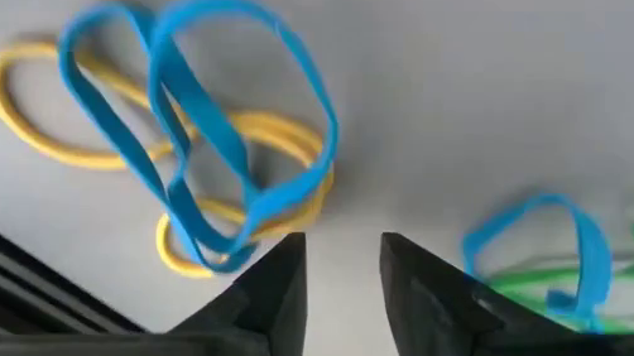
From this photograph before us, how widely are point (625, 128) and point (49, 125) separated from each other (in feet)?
0.443

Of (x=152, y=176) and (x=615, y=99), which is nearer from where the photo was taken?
(x=615, y=99)

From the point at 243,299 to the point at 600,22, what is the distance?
0.079 metres

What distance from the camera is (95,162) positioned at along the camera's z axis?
10.8 centimetres

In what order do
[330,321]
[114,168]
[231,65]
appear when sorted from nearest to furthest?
[231,65] < [114,168] < [330,321]

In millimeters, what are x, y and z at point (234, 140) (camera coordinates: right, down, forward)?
(-19, -9, 94)

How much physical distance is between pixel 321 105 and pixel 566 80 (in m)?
0.049

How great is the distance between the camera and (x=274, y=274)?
0.079 metres

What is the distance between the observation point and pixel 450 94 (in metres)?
0.086

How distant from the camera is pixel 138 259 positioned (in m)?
0.137

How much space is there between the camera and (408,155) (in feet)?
0.323

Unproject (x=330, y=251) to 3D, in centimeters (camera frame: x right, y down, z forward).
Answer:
(0.4, 2.3, 12.5)

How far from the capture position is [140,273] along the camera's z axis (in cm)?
14.0

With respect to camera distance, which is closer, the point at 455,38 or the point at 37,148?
the point at 455,38

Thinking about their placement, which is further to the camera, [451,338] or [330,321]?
[330,321]

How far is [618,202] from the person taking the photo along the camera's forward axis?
101 millimetres

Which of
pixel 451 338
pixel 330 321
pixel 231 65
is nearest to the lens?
pixel 451 338

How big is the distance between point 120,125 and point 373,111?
0.198 ft

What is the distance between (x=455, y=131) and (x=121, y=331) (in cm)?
13.4

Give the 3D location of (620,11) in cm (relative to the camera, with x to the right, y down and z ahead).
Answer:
(5.3, -2.9, 7.2)

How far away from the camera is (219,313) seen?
6.3 cm

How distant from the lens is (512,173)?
0.099 meters

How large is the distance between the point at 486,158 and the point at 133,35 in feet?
0.271
